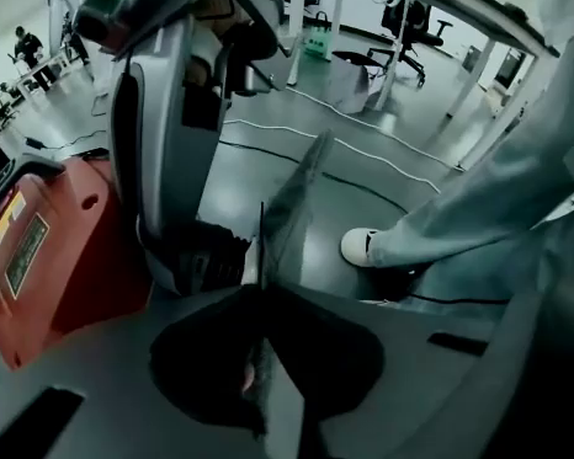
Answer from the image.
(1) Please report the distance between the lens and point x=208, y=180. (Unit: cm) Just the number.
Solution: 62.0
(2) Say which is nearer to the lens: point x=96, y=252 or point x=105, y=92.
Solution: point x=96, y=252
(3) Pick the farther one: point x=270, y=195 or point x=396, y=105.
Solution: point x=396, y=105
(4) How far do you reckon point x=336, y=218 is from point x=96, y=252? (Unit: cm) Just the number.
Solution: 60.2
